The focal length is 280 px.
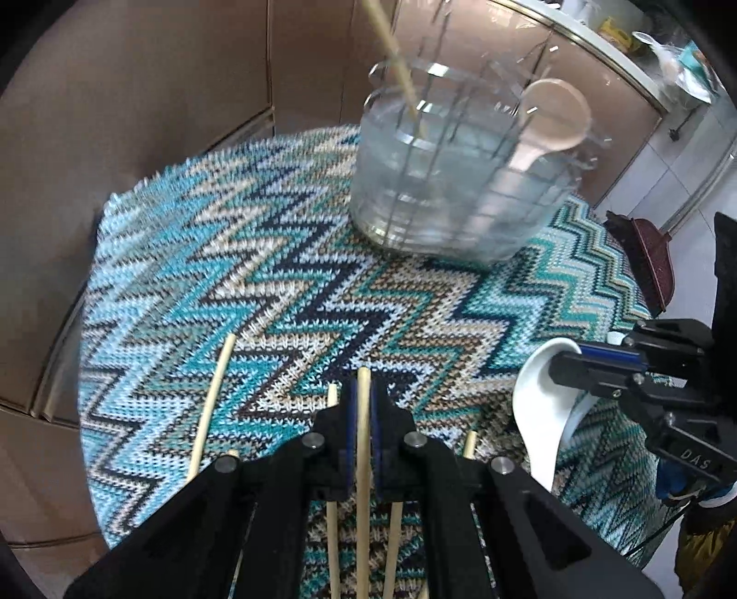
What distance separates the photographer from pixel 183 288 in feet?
0.549

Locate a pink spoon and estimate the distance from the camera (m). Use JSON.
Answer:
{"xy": [553, 120], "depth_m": 0.121}

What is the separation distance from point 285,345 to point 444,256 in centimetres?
12.4

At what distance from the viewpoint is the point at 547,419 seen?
12.7 cm

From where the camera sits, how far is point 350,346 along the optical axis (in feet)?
0.544

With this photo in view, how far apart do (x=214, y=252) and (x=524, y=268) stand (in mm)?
246

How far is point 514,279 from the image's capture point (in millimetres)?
205

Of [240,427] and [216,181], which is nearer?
[240,427]

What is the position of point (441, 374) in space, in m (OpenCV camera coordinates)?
(0.047, 0.039, 0.165)

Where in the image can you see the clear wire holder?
[461, 184]

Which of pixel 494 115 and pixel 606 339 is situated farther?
pixel 606 339

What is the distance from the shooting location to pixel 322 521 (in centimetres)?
12.1

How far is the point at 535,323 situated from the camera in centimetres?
19.0

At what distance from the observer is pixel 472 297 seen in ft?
0.629

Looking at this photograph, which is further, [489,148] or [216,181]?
[216,181]

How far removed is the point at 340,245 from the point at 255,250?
2.36 inches

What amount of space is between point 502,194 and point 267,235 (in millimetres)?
159

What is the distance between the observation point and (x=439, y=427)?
0.151 m

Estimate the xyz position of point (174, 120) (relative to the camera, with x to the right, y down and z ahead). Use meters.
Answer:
(-0.223, -0.222, 0.218)

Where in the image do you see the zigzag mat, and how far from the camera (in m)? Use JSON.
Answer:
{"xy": [230, 276], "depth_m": 0.175}
